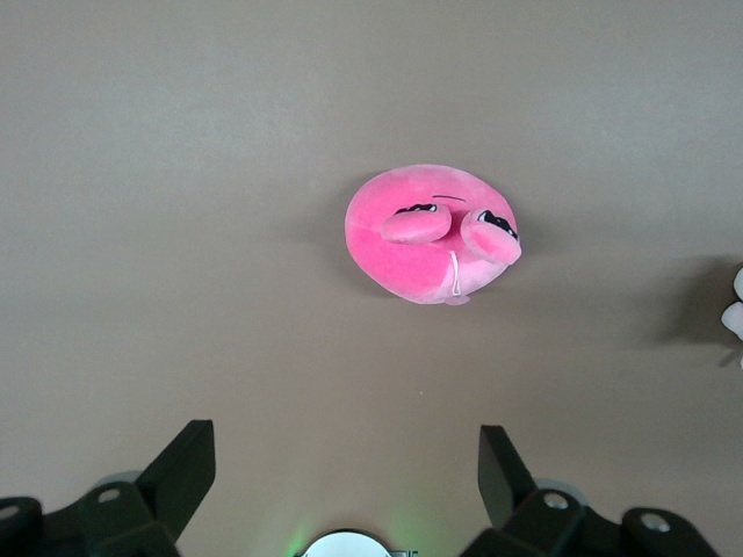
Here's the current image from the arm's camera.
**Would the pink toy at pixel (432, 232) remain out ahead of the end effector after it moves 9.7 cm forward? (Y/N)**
Y.

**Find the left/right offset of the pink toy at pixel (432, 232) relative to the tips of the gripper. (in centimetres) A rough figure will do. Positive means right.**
+6

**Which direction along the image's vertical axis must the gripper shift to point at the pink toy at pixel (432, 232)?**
up

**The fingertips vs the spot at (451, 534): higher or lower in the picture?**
Higher.

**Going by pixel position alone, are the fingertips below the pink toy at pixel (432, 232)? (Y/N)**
Y.

